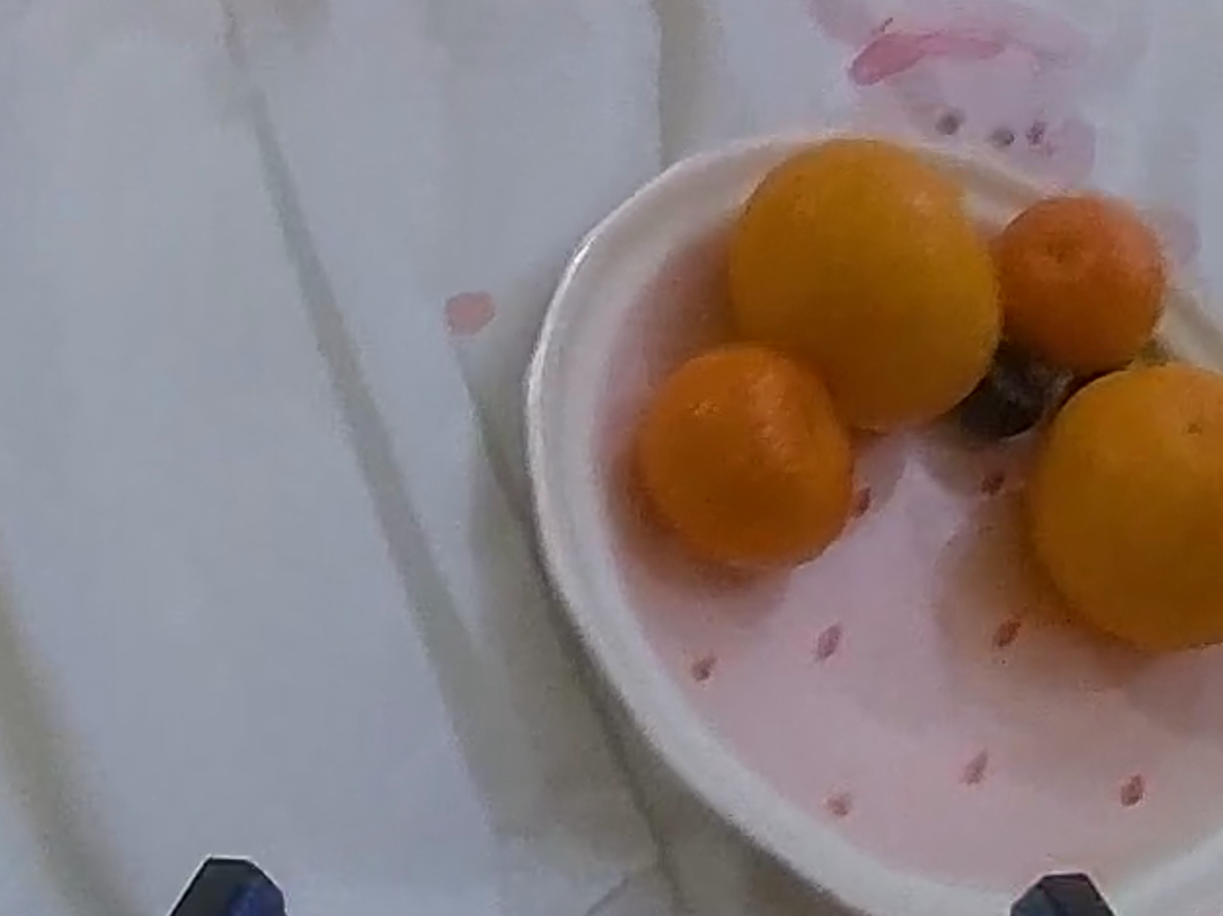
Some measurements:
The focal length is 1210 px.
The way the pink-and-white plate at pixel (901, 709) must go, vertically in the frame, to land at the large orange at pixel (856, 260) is up.
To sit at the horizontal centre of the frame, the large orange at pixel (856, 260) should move left.
